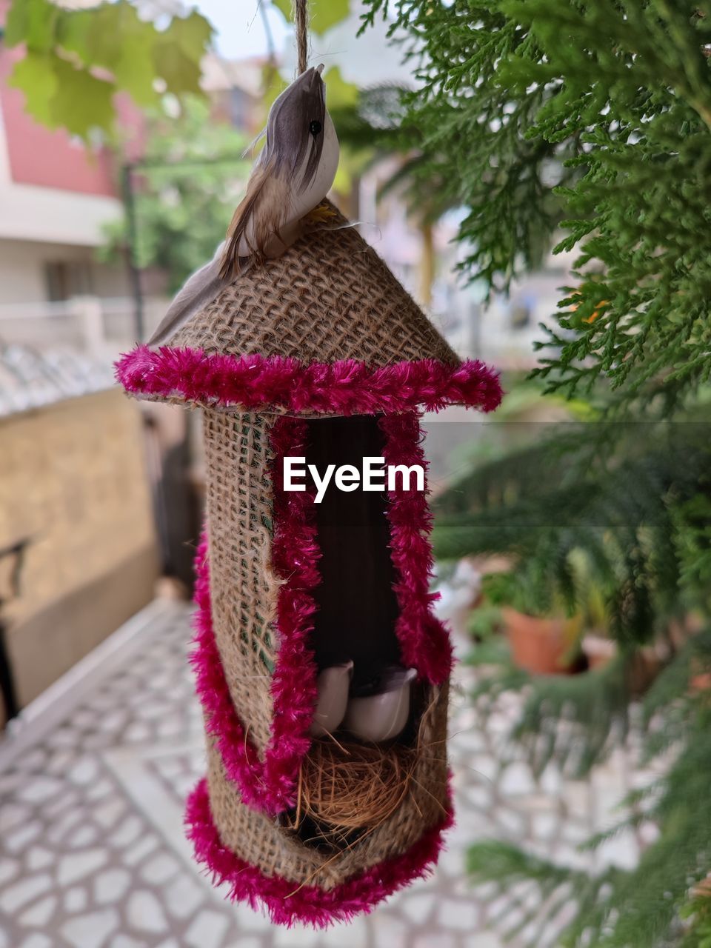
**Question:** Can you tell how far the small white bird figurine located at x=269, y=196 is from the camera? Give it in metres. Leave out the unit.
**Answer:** 0.245

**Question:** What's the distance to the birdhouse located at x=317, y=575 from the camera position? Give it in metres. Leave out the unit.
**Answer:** 0.270

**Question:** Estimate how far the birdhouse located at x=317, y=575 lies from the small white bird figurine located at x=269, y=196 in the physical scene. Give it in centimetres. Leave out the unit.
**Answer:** 12.0

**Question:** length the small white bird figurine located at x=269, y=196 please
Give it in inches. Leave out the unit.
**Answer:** 3.8

